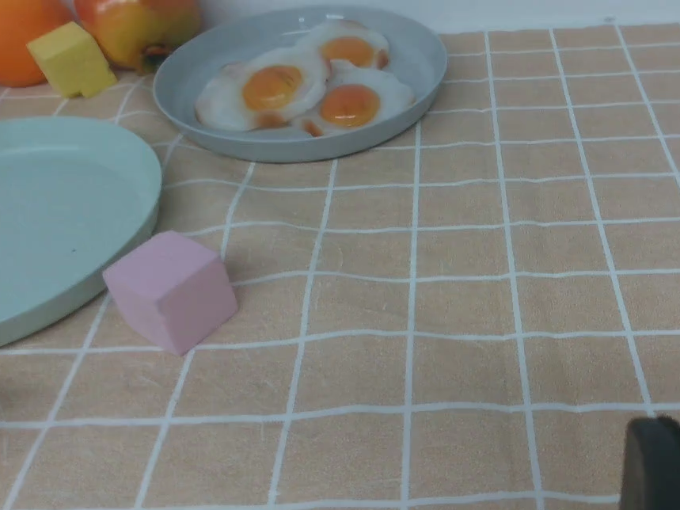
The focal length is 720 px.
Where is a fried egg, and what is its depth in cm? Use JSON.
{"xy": [264, 89], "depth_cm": 45.1}
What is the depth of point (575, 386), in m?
0.29
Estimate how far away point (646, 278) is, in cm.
33.5
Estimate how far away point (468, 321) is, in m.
0.32
